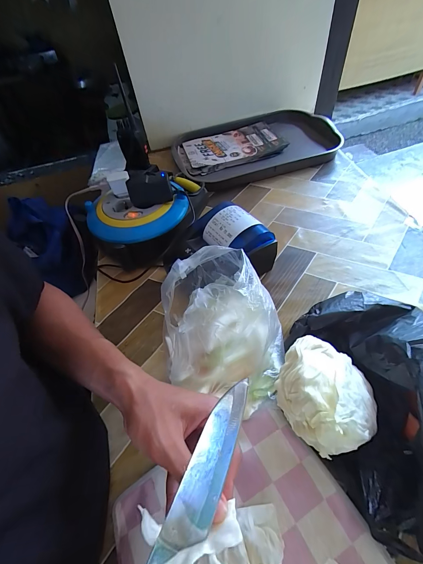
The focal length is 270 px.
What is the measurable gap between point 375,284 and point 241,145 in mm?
500

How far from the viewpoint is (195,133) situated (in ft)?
2.436

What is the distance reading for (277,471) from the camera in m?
0.279

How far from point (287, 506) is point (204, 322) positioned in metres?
0.194

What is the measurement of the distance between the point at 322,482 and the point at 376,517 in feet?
0.164

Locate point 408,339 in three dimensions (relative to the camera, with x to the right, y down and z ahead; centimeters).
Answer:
(21.0, 6.1, 28.7)

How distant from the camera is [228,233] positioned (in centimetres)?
39.6

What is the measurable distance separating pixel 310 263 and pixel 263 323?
0.223 metres

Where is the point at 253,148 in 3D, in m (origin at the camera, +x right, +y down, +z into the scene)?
(0.110, -0.346, 0.706)

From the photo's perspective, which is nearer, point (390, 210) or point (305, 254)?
point (305, 254)

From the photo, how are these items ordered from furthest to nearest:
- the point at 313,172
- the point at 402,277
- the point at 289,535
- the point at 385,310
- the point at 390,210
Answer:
the point at 313,172 > the point at 390,210 > the point at 402,277 > the point at 385,310 > the point at 289,535

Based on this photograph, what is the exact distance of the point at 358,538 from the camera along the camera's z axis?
247 millimetres

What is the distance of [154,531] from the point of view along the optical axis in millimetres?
177

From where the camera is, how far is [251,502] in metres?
0.263

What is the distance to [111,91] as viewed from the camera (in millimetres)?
2183

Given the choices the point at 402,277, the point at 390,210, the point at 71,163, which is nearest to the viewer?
the point at 402,277

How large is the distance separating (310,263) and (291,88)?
64.8cm

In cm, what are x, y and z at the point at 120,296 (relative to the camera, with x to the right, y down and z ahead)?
(-15.3, 2.4, 46.0)

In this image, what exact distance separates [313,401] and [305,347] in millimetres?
57

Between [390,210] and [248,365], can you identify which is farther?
[390,210]

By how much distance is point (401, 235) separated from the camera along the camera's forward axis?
0.494 m

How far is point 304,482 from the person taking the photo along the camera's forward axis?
273mm

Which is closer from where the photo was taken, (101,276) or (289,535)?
(289,535)
